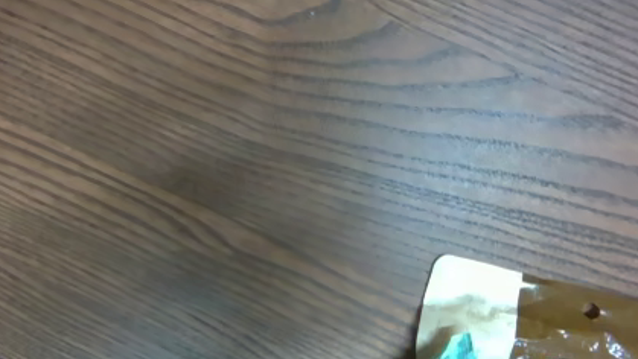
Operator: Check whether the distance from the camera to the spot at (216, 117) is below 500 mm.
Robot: yes
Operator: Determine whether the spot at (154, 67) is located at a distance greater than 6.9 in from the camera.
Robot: yes
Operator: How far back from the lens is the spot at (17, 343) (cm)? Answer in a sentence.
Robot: The spot at (17, 343) has a depth from the camera of 25.4 cm.
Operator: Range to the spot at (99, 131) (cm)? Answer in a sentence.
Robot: The spot at (99, 131) appears at a camera distance of 25.2 cm.
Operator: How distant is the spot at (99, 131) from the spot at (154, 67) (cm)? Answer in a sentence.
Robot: The direct distance between the spot at (154, 67) and the spot at (99, 131) works out to 4.4 cm.
